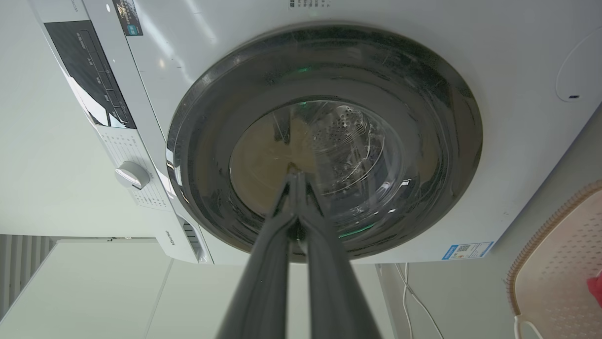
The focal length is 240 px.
farther one between the surface at (409, 326) and the surface at (213, 250) = surface at (409, 326)
direct distance the surface at (349, 90)–the surface at (446, 131) (inches) = 6
closer to viewer the surface at (538, 302) vs the surface at (563, 225) = surface at (563, 225)
more distant of the surface at (349, 90) / the surface at (407, 169) = surface at (407, 169)
the surface at (446, 131) distance from lens (inches) = 14
